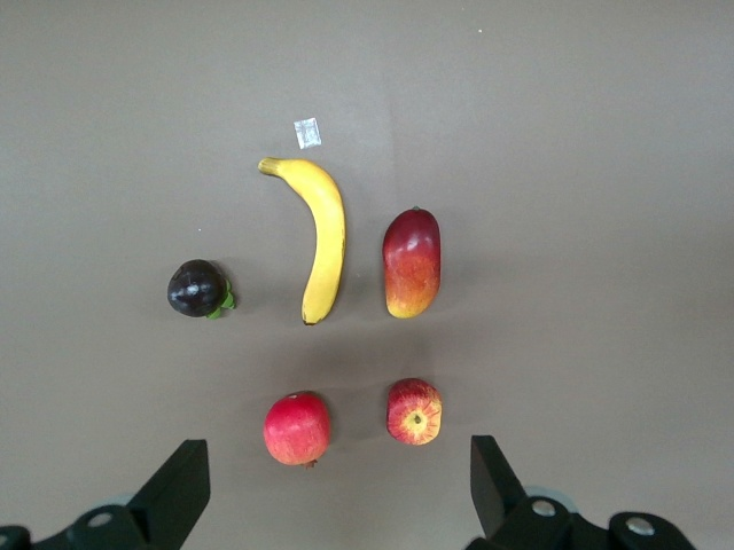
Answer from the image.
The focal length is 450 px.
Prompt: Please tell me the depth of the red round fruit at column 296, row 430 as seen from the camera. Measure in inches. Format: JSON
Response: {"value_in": 19.2}

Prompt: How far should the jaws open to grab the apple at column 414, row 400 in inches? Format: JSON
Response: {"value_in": 2.3}

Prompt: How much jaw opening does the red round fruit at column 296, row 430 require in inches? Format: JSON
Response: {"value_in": 2.9}

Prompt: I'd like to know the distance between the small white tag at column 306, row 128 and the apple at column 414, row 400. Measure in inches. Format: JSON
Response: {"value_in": 12.7}

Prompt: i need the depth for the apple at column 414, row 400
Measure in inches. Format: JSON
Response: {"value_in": 19.4}

